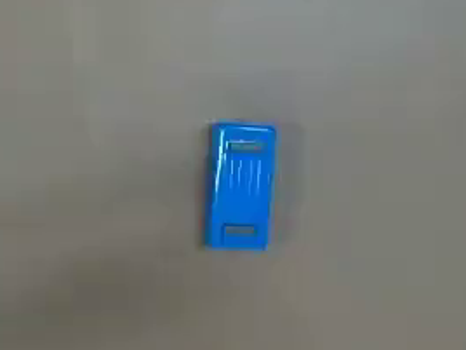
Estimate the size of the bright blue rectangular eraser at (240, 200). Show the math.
Actual size ≈ 10.7 cm
Edges: (238, 247), (244, 122)
Apparent size = √((244 - 238)² + (247 - 122)²) = 125 px
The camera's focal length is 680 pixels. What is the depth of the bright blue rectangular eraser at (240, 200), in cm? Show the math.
Distance from the camera = focal length × actual size / apparent size = 680 × 10.7 / 125 = 58.2 cm
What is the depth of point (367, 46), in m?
0.592
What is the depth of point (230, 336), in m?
0.620
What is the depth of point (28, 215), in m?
0.612
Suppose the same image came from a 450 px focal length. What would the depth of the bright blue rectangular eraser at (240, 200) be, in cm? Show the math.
Distance from the camera = focal length × actual size / apparent size = 450 × 10.7 / 125 = 38.5 cm
